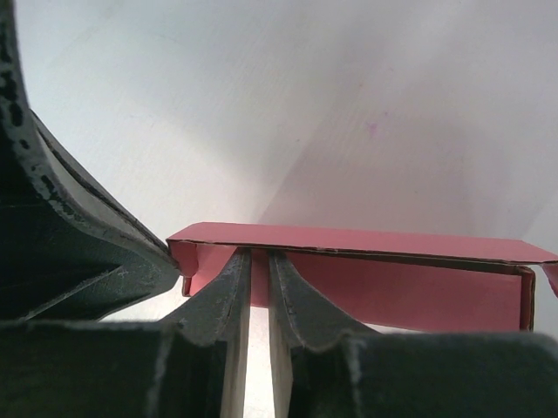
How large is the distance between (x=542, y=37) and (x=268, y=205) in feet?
0.585

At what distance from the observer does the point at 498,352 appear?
3.3 cm

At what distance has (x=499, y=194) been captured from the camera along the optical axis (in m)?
0.206

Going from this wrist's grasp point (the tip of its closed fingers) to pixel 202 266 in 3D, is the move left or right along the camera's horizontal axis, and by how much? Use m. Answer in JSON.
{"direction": "left", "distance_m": 0.024}

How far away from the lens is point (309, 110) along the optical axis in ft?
0.771

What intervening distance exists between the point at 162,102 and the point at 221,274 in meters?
0.190

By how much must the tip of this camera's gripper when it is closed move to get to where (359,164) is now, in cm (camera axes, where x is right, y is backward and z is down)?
(5.5, -7.5, -4.3)

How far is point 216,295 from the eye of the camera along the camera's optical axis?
3.61 inches

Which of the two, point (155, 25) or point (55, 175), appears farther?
point (155, 25)

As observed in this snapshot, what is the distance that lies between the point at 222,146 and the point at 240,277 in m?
0.154

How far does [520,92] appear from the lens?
0.685 feet

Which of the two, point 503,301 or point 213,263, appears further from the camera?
point 213,263

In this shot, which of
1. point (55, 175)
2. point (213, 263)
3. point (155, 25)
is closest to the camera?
point (55, 175)

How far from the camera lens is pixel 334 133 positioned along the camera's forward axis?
23.0 cm

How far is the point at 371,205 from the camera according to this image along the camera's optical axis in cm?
22.0

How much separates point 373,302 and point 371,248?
0.022 m

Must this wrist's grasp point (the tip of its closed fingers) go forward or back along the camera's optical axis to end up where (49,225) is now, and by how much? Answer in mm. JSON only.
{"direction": "back", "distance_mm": 68}

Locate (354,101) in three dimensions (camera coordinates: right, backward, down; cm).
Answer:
(4.5, -22.9, -6.5)

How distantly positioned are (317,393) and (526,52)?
23.6 centimetres

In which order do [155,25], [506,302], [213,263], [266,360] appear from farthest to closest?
[155,25]
[266,360]
[213,263]
[506,302]

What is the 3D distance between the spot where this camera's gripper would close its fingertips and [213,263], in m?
0.020

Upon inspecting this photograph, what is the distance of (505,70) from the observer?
21.2 cm

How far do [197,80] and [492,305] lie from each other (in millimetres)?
216

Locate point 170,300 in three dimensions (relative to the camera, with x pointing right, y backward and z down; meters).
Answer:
(-0.071, -0.244, 0.060)

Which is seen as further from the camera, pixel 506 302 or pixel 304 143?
pixel 304 143

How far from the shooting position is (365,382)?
0.031 meters

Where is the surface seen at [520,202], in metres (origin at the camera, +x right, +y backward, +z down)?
(0.128, -0.203, -0.003)
